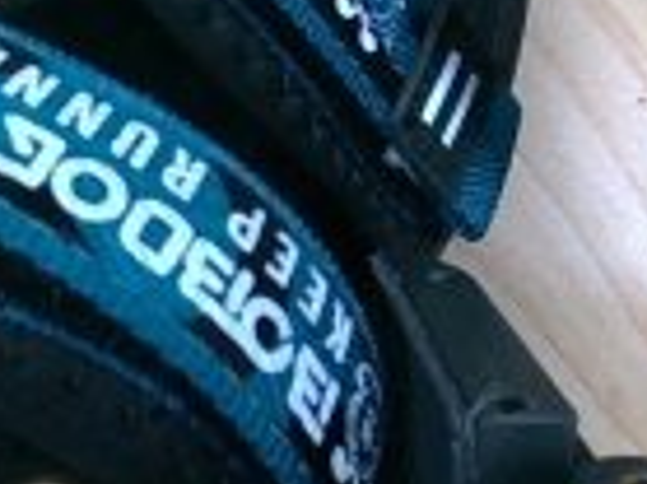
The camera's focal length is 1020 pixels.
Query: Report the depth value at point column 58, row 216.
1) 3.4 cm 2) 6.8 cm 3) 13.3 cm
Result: 2
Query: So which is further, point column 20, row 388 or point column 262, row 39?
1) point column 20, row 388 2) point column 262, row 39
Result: 2
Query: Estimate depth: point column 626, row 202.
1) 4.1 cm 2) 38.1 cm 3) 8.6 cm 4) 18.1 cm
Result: 4
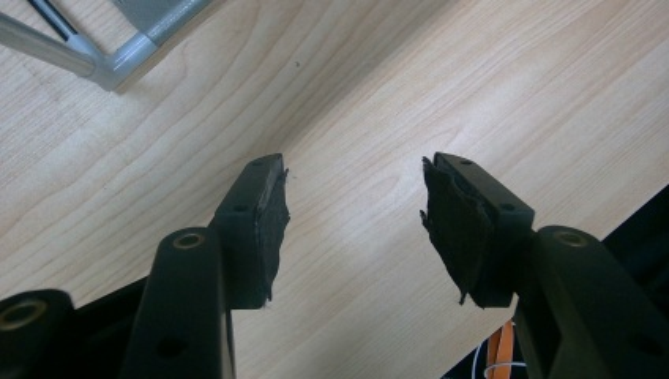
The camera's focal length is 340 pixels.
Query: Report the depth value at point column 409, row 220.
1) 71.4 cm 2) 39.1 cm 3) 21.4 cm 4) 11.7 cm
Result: 3
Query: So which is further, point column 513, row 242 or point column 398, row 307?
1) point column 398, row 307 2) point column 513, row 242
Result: 1
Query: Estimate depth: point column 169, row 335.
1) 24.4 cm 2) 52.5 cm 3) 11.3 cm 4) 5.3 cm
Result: 4
